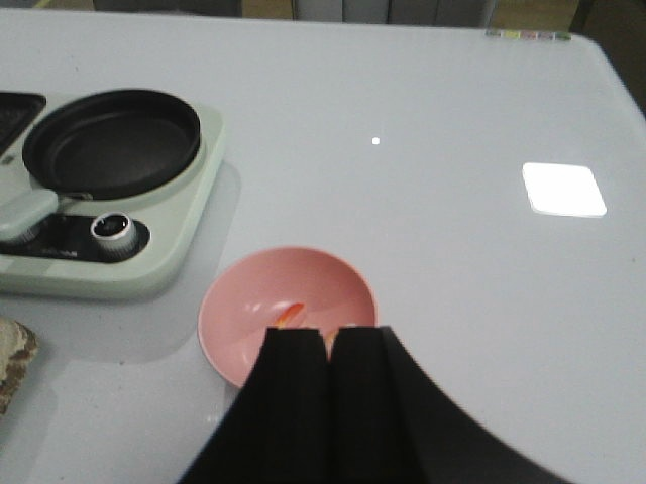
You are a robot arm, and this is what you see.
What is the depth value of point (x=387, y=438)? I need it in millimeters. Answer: Approximately 81 mm
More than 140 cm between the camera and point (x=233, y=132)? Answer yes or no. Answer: No
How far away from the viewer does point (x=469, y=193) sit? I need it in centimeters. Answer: Approximately 55.8 cm
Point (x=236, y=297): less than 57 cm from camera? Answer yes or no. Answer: Yes
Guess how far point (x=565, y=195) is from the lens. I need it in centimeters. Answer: Approximately 55.6 cm
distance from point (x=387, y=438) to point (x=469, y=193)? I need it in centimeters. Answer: Approximately 50.8 cm
